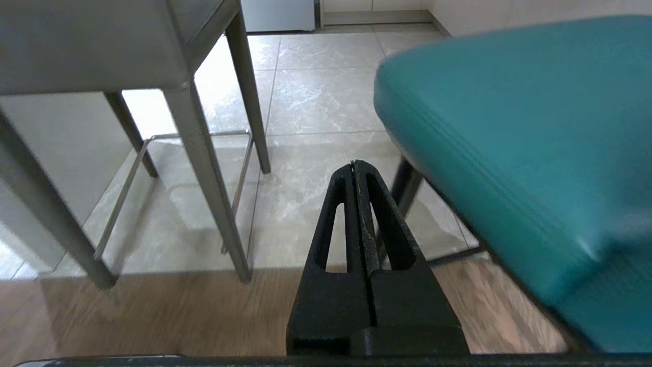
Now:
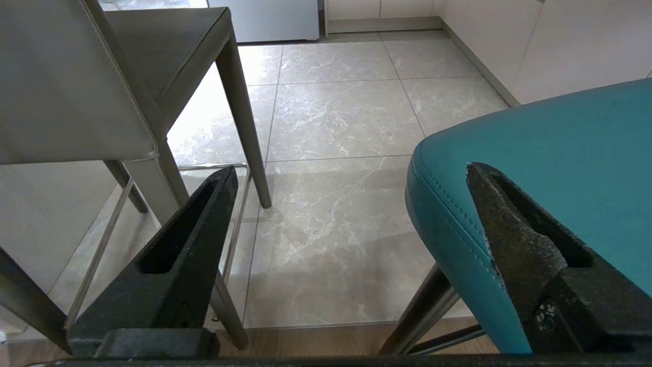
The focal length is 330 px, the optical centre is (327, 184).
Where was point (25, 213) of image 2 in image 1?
[54, 168]
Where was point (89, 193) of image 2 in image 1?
[105, 158]
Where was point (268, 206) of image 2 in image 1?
[267, 171]
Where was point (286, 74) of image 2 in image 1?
[283, 61]
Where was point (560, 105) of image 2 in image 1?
[479, 36]
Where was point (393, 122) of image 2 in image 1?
hidden
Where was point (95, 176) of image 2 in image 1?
[110, 144]
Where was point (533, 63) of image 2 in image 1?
hidden
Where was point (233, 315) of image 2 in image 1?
[239, 247]
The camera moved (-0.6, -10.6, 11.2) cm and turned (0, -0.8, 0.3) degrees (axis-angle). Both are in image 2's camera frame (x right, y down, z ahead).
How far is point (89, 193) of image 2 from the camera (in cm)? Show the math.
Same point in image 1: (105, 158)
Lens distortion: small
Corrected for the turn = (105, 158) rotated by (0, 0.8, -0.3) degrees = (111, 159)
Shift in y = 159 − 193 = -34 px
Pixels from centre = 159 − 184 = -25 px
Depth = (focal length × move down − pixels from centre × move ahead) / shift = (330 × (-10.6) − (-25) × 11.2) / (-34) = (-3498 − (-280)) / (-34) = -3218 / (-34) = 94.6 cm
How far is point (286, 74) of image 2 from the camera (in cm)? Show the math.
Same point in image 1: (283, 61)
Lens distortion: small
Corrected for the turn = (283, 61) rotated by (0, 0.8, -0.3) degrees = (287, 61)
Shift in y = 61 − 74 = -13 px
Pixels from centre = 61 − 184 = -123 px
Depth = (focal length × move down − pixels from centre × move ahead) / shift = (330 × (-10.6) − (-123) × 11.2) / (-13) = (-3498 − (-1377.6)) / (-13) = -2120.4 / (-13) = 163.1 cm
